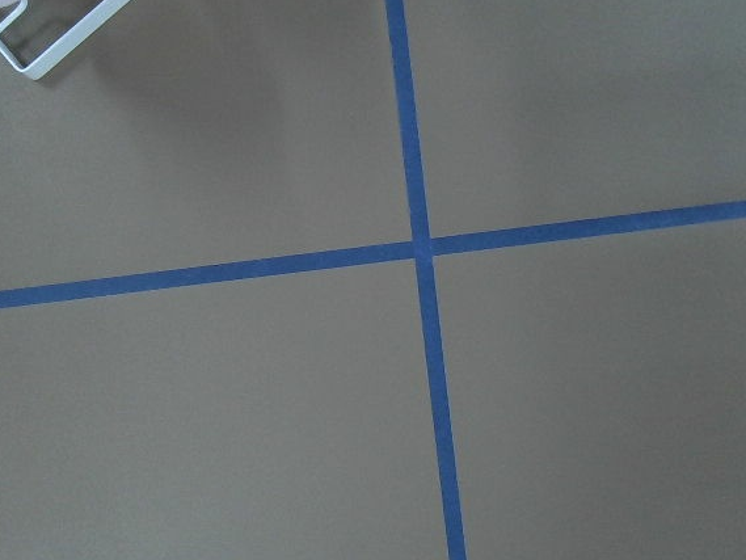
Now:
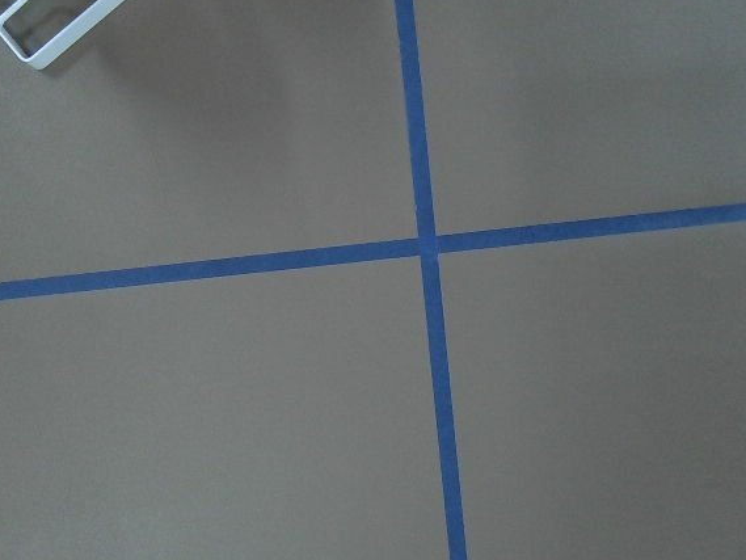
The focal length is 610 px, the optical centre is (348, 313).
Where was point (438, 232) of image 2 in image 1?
[432, 235]
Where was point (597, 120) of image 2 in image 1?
[588, 121]
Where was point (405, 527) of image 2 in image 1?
[404, 528]
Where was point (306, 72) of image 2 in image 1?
[299, 78]
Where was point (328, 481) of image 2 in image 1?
[327, 484]
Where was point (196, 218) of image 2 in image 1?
[192, 224]
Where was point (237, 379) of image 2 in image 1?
[235, 383]
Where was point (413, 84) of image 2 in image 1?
[405, 89]
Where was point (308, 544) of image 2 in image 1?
[308, 547]
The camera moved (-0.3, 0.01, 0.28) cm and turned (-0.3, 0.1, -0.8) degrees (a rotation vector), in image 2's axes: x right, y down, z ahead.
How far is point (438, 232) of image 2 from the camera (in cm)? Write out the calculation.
In image 1: (432, 235)
Lens distortion: small
With the camera's turn undone = (432, 235) rotated by (0.3, -0.1, 0.8) degrees = (432, 233)
Parallax in x = 432 - 438 = -6 px, too small to triangulate
Estimated depth ~ 34.0 cm
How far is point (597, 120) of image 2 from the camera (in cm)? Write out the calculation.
In image 1: (588, 121)
Lens distortion: small
With the camera's turn undone = (588, 121) rotated by (0.3, -0.1, 0.8) degrees = (590, 121)
Parallax in x = 590 - 597 = -7 px, too small to triangulate
Estimated depth ~ 33.4 cm
